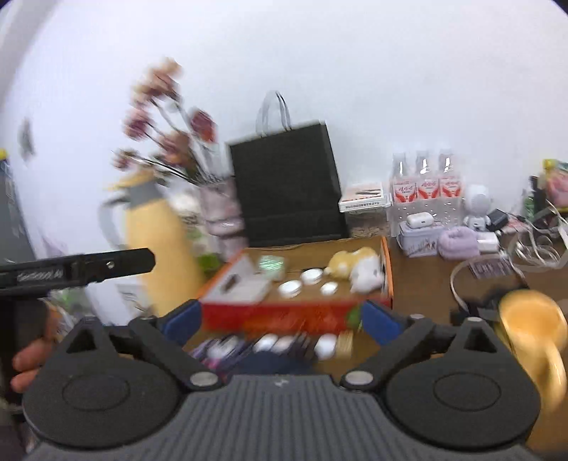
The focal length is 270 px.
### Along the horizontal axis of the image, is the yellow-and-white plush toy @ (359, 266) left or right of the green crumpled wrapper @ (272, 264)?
right

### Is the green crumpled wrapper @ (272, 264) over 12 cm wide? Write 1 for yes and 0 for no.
0

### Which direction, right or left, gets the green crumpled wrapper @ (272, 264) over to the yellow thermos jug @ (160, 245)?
left

